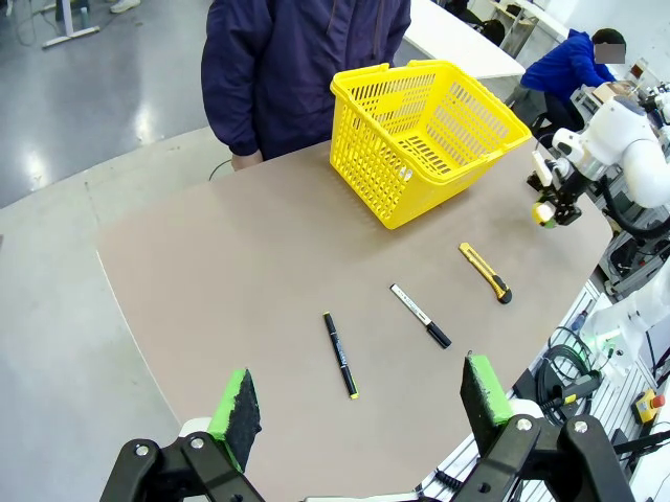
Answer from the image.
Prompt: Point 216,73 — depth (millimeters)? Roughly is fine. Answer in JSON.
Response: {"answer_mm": 717}

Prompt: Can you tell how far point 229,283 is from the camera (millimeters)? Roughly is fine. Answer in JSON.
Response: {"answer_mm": 552}

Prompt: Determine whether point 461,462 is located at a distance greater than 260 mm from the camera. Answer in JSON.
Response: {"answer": true}

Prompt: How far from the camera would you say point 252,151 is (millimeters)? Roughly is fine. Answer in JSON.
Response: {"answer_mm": 893}

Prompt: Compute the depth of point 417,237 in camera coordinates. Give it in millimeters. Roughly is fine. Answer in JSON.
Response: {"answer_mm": 691}

